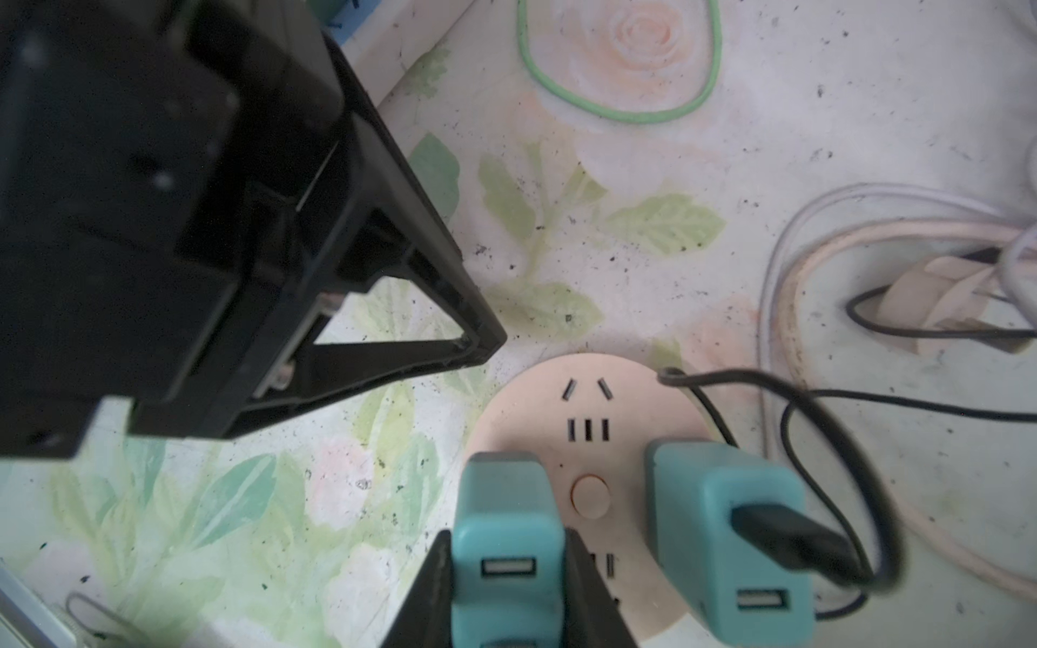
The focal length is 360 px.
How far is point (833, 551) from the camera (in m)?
0.071
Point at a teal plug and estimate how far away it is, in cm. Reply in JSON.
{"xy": [509, 532], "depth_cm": 7.9}
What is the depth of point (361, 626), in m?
0.163
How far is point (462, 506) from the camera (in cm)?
8.7
